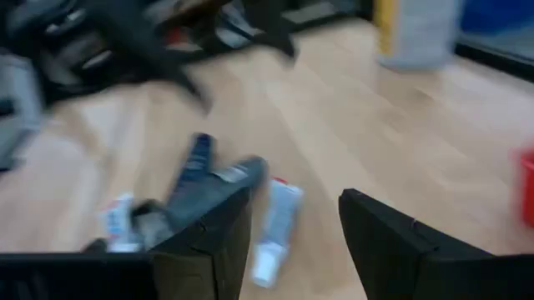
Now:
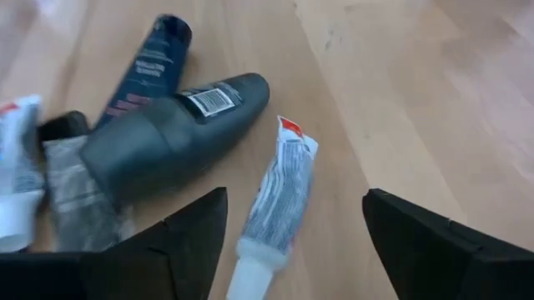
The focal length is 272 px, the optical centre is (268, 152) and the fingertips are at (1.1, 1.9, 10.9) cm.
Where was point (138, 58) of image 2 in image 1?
[187, 161]
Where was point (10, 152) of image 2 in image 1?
[122, 224]
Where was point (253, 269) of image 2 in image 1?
[266, 257]
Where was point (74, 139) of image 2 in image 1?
[154, 212]
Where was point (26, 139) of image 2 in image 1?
[128, 217]
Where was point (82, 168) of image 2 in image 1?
[163, 226]
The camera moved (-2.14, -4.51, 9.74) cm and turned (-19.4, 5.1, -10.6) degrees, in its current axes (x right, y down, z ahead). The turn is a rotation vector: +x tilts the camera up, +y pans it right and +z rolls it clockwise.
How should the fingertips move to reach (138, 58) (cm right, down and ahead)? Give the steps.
Match in image 1: (187, 161)
Lens distortion: small
Without the rotation = (187, 161) rotated by (19.4, -5.1, 10.6) degrees = (163, 46)
Disparity in x = 163 - 138 = 25 px
Pixels from centre = 163 - 268 = -105 px
Depth = (focal length · move right - pixels from centre · move ahead) / disparity = (272 · (-2.14) - (-105) · 9.74) / 25 = (-582.08 - (-1022.7)) / 25 = 440.62 / 25 = 17.6 cm
Right of the camera = (x - centre x) · depth / focal length = (138 - 268) · 17.6 / 272 = -8.4 cm
Down from the camera = (y - centre y) · depth / focal length = (58 - 152) · 17.6 / 272 = -6.1 cm
From the fingertips = (right, down, depth) - fingertips = (-8.4, -6.1, 17.6) - (1.1, 1.9, 10.9) = (-9.5, -8.0, 6.7) cm
Would closing now pinch that exact spot? no
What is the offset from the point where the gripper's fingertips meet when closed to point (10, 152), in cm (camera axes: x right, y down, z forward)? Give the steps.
Match in image 1: (122, 224)
Lens distortion: small
Without the rotation = (122, 224) rotated by (19.4, -5.1, 10.6) degrees = (89, 101)
Disparity in x = 89 - 10 = 79 px
Pixels from centre = 89 - 268 = -179 px
Depth = (focal length · move right - pixels from centre · move ahead) / disparity = (272 · (-2.14) - (-179) · 9.74) / 79 = (-582.08 - (-1743.46)) / 79 = 1161.38 / 79 = 14.7 cm
Right of the camera ≈ -14.1 cm
Down from the camera ≈ 0.0 cm
From the fingertips = (right, down, depth) - fingertips = (-14.1, 0.0, 14.7) - (1.1, 1.9, 10.9) = (-15.2, -1.9, 3.8) cm
Would closing now pinch that exact spot? no
